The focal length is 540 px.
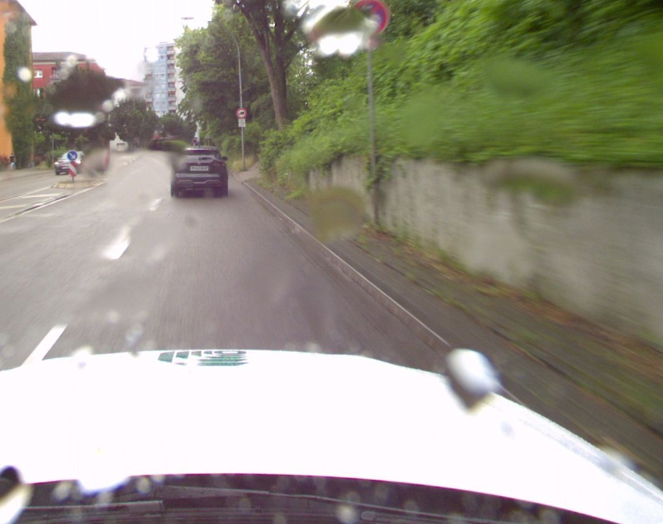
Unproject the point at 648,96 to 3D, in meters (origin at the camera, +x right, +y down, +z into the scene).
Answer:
(2.16, -1.21, 4.34)

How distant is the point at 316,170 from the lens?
12861 millimetres

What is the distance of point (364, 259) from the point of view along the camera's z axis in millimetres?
7034

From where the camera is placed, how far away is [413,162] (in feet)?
24.0

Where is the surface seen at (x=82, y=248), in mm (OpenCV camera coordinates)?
(-3771, -139, 7695)

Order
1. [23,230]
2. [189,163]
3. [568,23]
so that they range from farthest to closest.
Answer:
[189,163], [23,230], [568,23]

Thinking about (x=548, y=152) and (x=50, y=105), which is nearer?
(x=548, y=152)

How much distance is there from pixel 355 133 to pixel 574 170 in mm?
5154

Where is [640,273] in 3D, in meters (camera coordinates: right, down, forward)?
(1.82, 0.01, 4.02)

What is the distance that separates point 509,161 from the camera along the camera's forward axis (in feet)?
17.2

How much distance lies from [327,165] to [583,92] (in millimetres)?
7072

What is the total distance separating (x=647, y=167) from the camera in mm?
3813

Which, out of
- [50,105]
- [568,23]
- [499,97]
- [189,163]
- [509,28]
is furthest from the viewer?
[50,105]

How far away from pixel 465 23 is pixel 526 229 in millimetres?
4149

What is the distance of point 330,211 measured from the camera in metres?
10.6

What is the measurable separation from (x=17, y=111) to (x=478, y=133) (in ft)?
154

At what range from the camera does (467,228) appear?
6.10 metres

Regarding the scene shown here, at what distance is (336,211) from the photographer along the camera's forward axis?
10.3 meters

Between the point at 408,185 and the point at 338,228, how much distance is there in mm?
1735

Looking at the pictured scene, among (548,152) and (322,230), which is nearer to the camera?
(548,152)

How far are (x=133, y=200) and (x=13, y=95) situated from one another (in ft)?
116

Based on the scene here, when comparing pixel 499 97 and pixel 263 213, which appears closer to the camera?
pixel 499 97

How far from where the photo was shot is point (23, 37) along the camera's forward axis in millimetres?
43269
